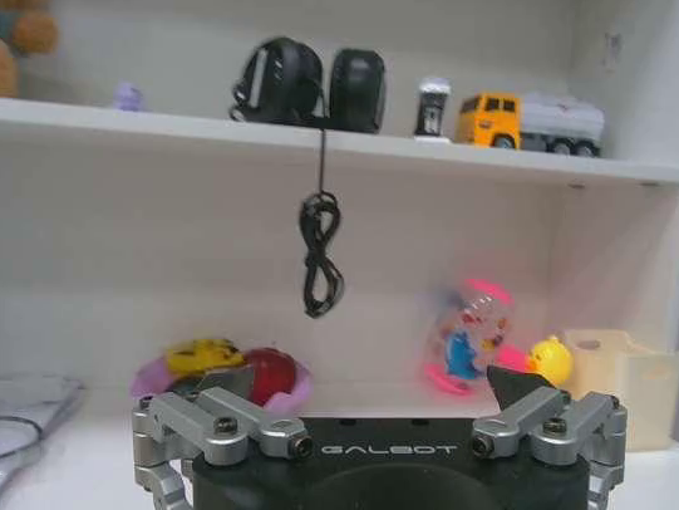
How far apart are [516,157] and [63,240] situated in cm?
57.7

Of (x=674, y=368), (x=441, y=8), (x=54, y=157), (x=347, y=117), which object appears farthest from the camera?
(x=441, y=8)

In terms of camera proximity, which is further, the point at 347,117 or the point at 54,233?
the point at 54,233

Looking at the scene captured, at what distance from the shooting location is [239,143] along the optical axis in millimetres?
490

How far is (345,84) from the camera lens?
0.51 m

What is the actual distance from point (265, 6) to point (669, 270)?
64.1 cm

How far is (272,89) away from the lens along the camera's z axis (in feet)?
1.61

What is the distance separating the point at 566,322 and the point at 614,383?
0.23m

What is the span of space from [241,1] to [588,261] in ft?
2.08

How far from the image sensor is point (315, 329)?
0.75 m

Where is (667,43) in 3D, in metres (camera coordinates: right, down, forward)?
(0.425, -0.275, 0.629)

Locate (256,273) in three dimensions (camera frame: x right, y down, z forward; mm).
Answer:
(-120, 27, 719)

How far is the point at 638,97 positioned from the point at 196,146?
59.1 centimetres

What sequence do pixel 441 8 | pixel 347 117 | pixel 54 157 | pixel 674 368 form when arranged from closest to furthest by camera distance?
1. pixel 347 117
2. pixel 674 368
3. pixel 54 157
4. pixel 441 8

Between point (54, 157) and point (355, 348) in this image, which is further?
point (355, 348)

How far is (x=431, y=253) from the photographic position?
779mm

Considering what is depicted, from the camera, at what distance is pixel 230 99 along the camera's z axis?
68.9cm

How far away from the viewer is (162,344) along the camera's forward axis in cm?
69.8

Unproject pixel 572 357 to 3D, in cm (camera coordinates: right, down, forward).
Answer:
(29.9, 13.1, 62.0)

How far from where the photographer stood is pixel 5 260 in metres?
0.64

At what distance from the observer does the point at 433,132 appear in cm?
58.6

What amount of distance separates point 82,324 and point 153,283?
10.9cm

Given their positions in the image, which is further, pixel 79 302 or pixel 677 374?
pixel 79 302
